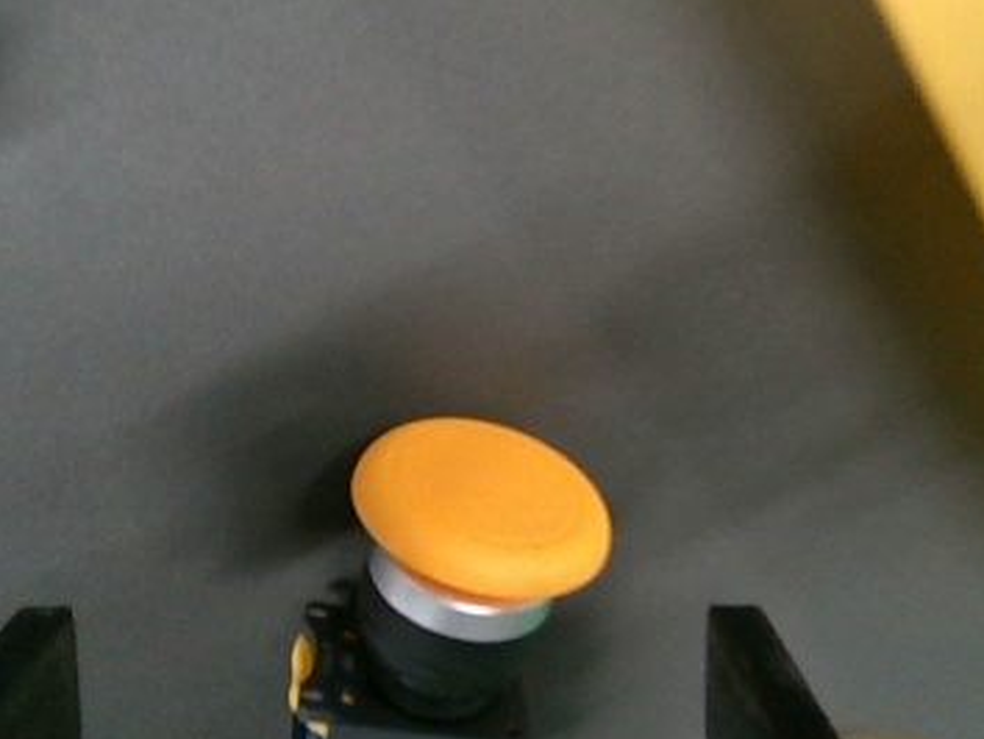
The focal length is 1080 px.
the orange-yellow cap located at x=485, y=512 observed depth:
16 cm.
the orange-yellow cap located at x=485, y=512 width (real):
4 cm.
